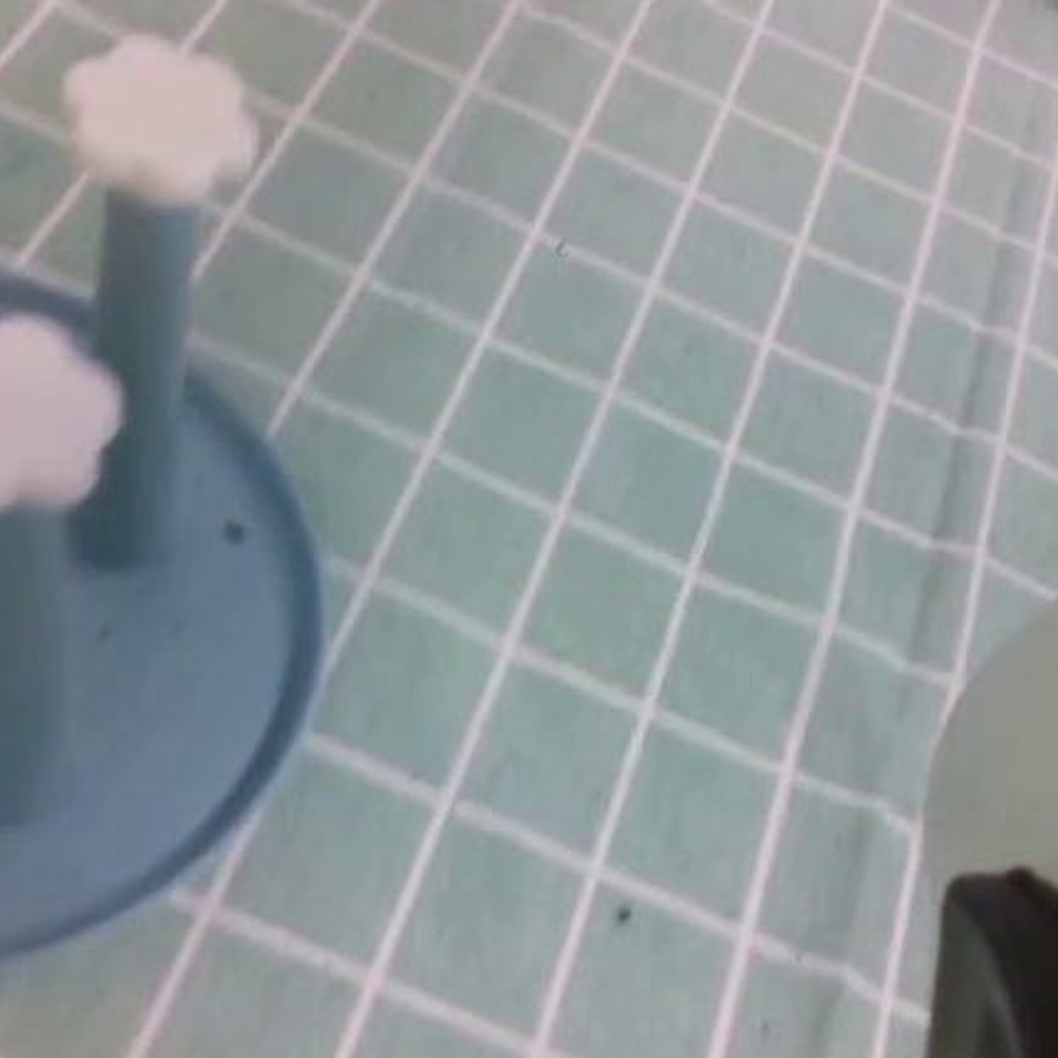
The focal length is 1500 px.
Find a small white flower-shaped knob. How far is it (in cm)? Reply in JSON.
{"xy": [159, 117], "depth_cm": 24.4}
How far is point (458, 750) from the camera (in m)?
0.353
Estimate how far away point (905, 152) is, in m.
0.508
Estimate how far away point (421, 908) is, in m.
0.332
